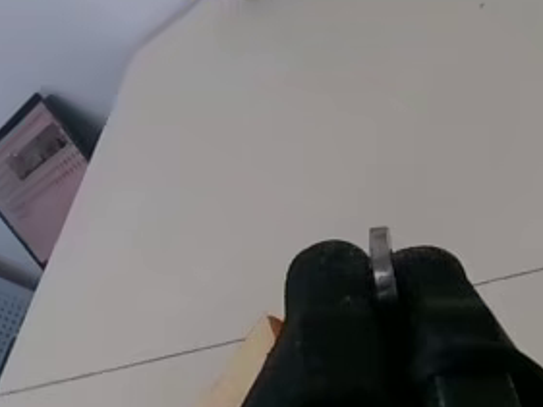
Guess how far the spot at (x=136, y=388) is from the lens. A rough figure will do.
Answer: 45 cm
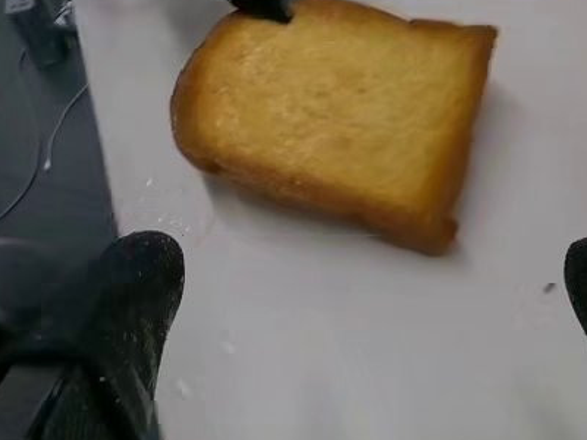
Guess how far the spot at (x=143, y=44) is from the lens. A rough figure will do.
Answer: 36 cm
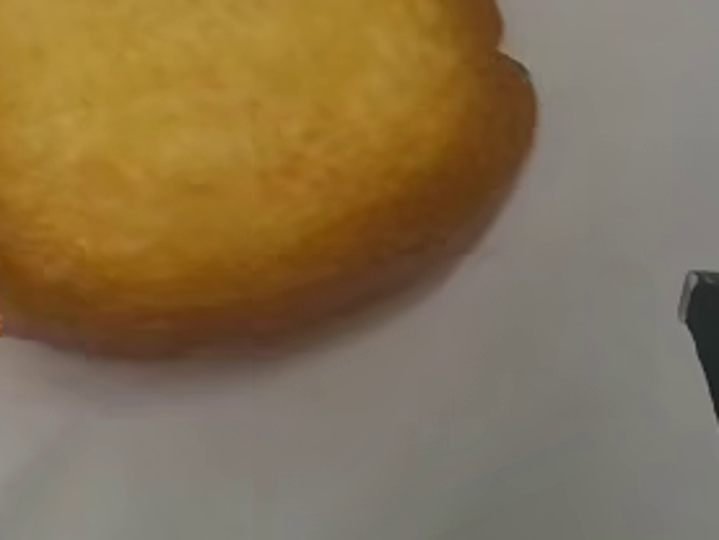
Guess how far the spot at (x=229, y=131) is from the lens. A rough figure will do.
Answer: 16 cm
